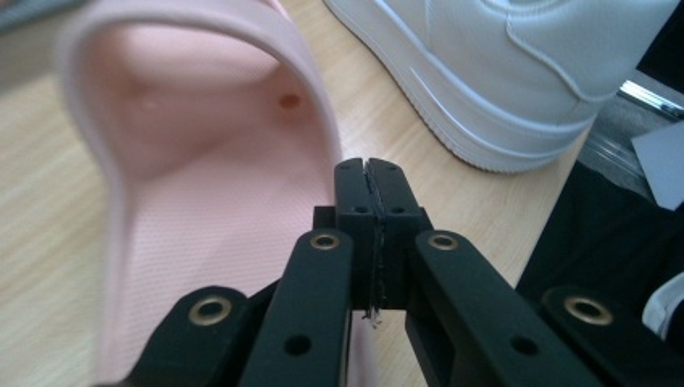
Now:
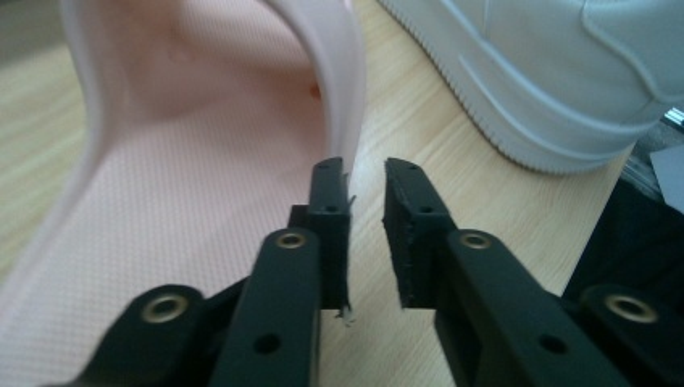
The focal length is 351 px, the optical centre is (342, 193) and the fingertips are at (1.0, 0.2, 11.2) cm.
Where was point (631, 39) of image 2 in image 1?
[549, 48]
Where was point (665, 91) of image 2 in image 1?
[589, 92]
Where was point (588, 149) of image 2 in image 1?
[532, 148]
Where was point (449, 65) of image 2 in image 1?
[403, 76]
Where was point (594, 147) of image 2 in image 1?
[538, 146]
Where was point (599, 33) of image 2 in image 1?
[522, 43]
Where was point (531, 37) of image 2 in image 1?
[467, 49]
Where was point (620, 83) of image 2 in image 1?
[548, 87]
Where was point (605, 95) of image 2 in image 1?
[538, 99]
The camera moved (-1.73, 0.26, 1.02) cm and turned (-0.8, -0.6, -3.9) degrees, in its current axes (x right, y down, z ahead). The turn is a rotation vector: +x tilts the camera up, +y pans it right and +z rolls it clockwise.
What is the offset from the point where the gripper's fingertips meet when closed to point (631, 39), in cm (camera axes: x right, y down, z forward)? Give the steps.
Match in image 1: (549, 48)
Lens distortion: small
With the camera's turn undone = (549, 48) rotated by (0.8, 0.6, 3.9) degrees = (565, 56)
Parallax in x = 565 − 631 = -66 px
Pixels from centre = 565 − 342 = 223 px
Depth = (focal length × move right − pixels from centre × move ahead) / parallax = (351 × (-1.73) − 223 × 1.02) / (-66) = (-607.23 − 227.46) / (-66) = -834.69 / (-66) = 12.6 cm
Right of the camera = (x − centre x) × depth / focal length = (631 − 342) × 12.6 / 351 = 10.4 cm
Down from the camera = (y − centre y) × depth / focal length = (39 − 193) × 12.6 / 351 = -5.5 cm
Offset = (right, down, depth) − fingertips = (10.4, -5.5, 12.6) − (1.0, 0.2, 11.2) = (9.4, -5.7, 1.4) cm
Is that point where the fingertips would close? no
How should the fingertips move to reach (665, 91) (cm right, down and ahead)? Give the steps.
Match in image 1: (589, 92)
Lens distortion: small
With the camera's turn undone = (589, 92) rotated by (0.8, 0.6, 3.9) degrees = (602, 103)
Parallax in x = 602 − 665 = -63 px
Pixels from centre = 602 − 342 = 260 px
Depth = (focal length × move right − pixels from centre × move ahead) / parallax = (351 × (-1.73) − 260 × 1.02) / (-63) = (-607.23 − 265.2) / (-63) = -872.43 / (-63) = 13.8 cm
Right of the camera = (x − centre x) × depth / focal length = (665 − 342) × 13.8 / 351 = 12.7 cm
Down from the camera = (y − centre y) × depth / focal length = (91 − 193) × 13.8 / 351 = -4.0 cm
Offset = (right, down, depth) − fingertips = (12.7, -4.0, 13.8) − (1.0, 0.2, 11.2) = (11.7, -4.2, 2.6) cm
Is that point where the fingertips would close? no
